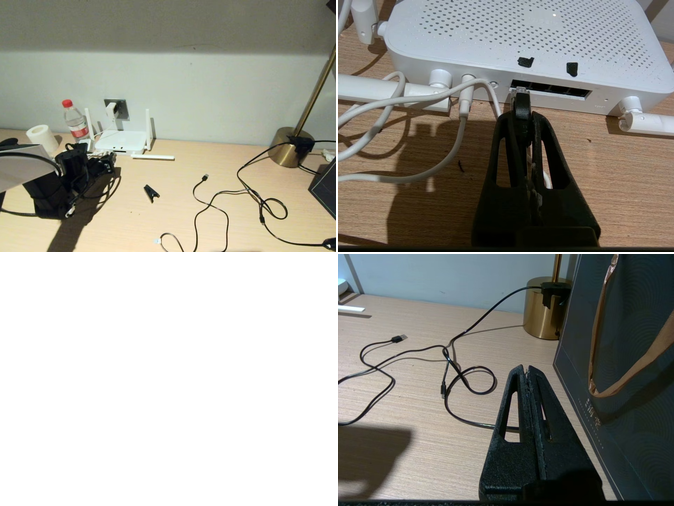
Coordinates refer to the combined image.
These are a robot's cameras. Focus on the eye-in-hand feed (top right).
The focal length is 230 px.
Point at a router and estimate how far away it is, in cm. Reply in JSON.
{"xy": [522, 35], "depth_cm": 15.9}
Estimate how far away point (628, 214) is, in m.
0.145
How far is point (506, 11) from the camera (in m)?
0.169
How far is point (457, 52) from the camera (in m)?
0.144
